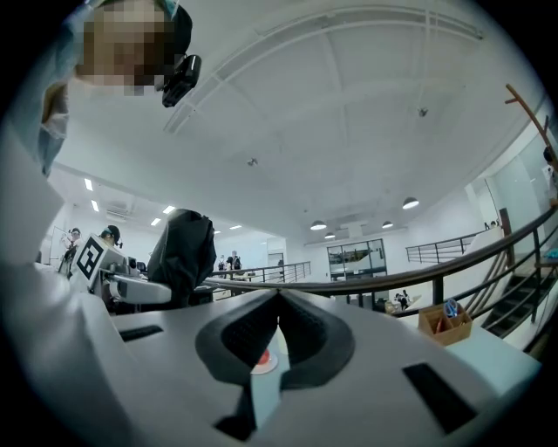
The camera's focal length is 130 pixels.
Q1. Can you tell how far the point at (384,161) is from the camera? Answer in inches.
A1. I'd say 119.9 in.

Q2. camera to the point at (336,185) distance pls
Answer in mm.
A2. I'd say 4140 mm.

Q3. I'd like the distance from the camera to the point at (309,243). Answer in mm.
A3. Close to 6515 mm.

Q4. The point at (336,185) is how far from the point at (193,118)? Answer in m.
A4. About 4.259 m apart.

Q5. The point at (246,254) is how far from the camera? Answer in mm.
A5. About 5917 mm.

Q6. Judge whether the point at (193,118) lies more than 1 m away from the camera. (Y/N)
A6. Y

